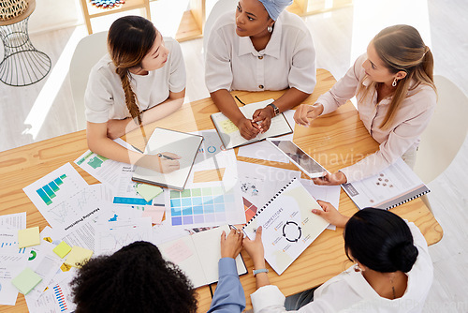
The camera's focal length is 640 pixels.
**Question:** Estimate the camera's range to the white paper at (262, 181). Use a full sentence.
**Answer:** The range from the camera to the white paper at (262, 181) is 230.2 cm.

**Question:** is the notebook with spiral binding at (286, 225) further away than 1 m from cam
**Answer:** yep

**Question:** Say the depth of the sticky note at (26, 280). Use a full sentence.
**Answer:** Relative to the camera, the sticky note at (26, 280) sits at a depth of 204.7 cm.

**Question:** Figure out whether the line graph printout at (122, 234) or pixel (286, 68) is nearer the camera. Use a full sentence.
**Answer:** Between pixel (286, 68) and the line graph printout at (122, 234), the one more in the foreground is the line graph printout at (122, 234).

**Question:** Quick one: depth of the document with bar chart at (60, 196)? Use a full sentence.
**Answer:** From the viewpoint of this photo, the document with bar chart at (60, 196) is 224.7 cm away.

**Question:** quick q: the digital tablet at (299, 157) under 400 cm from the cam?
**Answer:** yep

